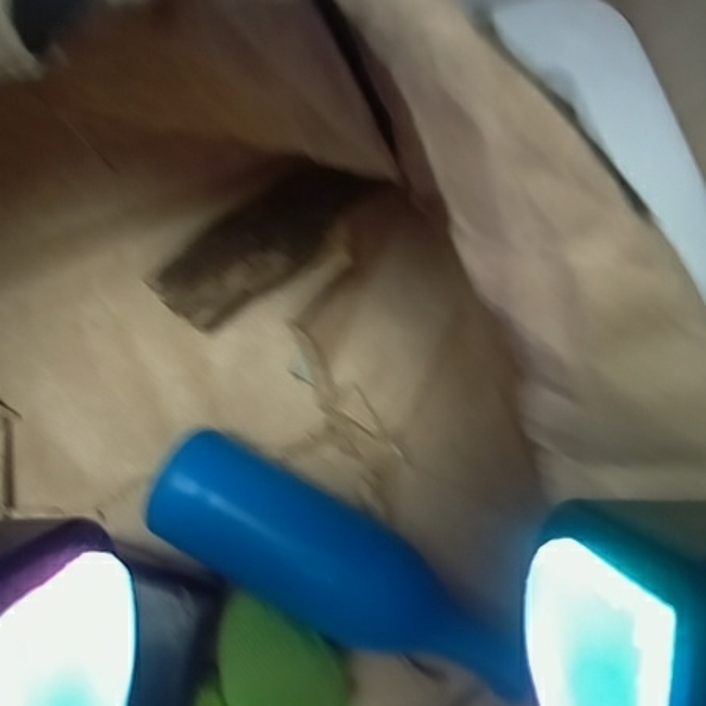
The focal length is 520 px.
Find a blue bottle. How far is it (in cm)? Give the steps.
Position in the image: (251, 520)
Opposite edges: (316, 629), (378, 523)
Size in the image = √((378 − 316)² + (629 − 523)²) = 123 px
True size ≈ 3.1 cm
Depth = focal length × true size ÷ size in the image = 520 × 3.1 ÷ 123 = 13.1 cm
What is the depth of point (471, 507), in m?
0.156
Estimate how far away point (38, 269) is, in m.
0.160
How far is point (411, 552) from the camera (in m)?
0.136
